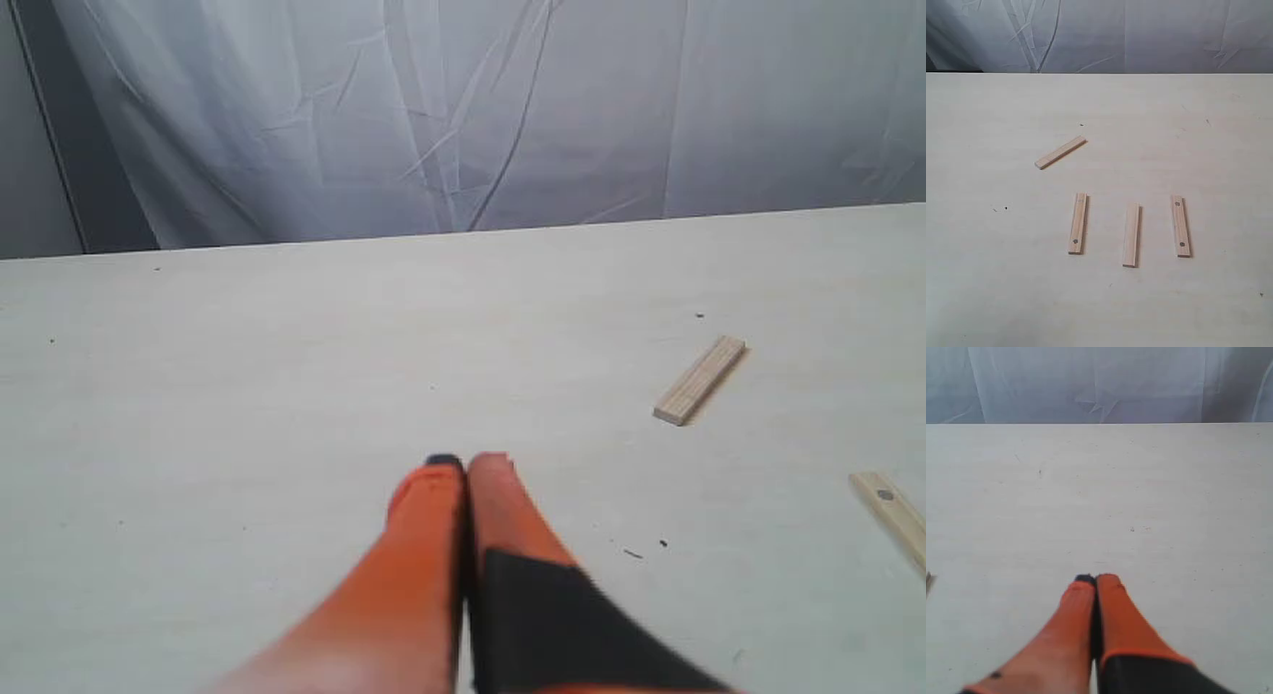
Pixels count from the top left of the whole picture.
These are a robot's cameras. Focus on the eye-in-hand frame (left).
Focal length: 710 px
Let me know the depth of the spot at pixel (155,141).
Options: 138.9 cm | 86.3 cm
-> 86.3 cm
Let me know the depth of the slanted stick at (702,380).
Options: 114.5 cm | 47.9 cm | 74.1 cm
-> 47.9 cm
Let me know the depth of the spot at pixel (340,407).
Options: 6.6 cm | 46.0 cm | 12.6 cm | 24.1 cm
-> 46.0 cm
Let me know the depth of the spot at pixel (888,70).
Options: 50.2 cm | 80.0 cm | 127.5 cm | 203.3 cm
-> 80.0 cm
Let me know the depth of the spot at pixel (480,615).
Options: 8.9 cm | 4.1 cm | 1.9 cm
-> 8.9 cm
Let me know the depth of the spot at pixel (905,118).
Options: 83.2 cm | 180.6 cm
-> 83.2 cm
